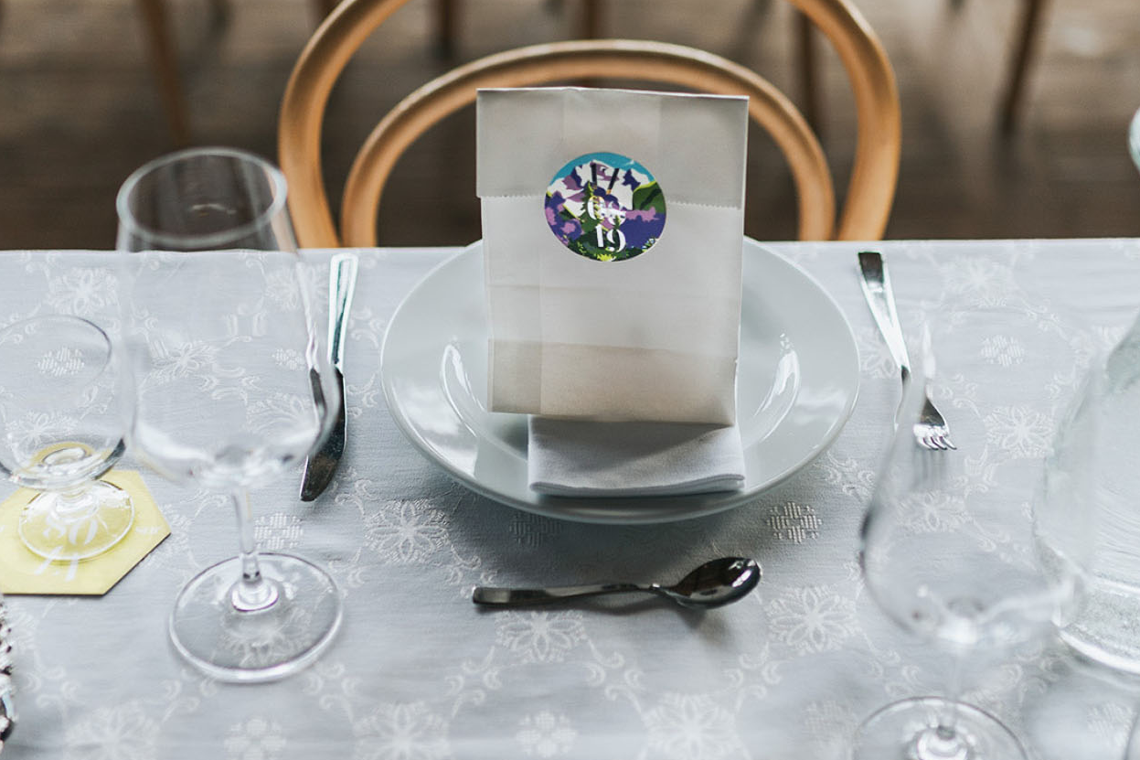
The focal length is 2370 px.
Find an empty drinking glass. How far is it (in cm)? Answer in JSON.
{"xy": [224, 392], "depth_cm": 112.1}
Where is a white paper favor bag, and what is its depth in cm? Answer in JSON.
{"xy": [612, 251], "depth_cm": 120.5}
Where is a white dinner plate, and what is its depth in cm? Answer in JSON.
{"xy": [495, 444], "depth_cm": 124.6}
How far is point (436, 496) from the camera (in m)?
1.249
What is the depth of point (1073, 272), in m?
1.412
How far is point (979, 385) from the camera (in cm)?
132.4
